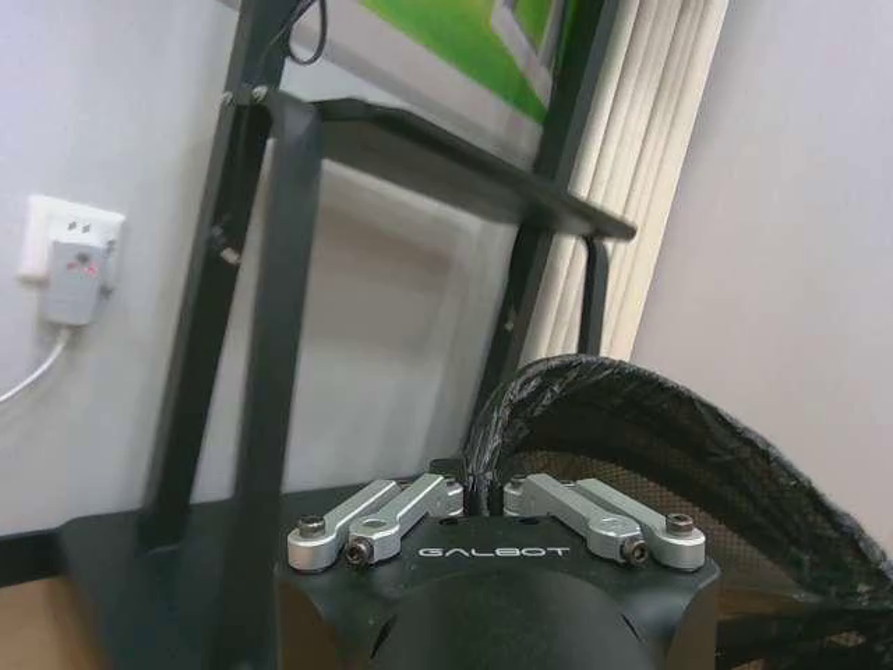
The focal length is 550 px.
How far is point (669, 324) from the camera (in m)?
1.24
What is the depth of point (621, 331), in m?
1.19
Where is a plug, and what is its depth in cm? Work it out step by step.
Position in the image: (73, 292)
Opposite edges: (68, 324), (80, 242)
Span in the image = sqrt((80 - 68)**2 + (324 - 242)**2) = 83 px
Physical span ~ 8.5 cm
Distance = focal length * physical span / span in the image = 550 * 8.5 / 83 = 56.3 cm
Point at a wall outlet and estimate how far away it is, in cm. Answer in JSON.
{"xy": [57, 219], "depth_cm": 55.6}
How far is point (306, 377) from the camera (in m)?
0.84
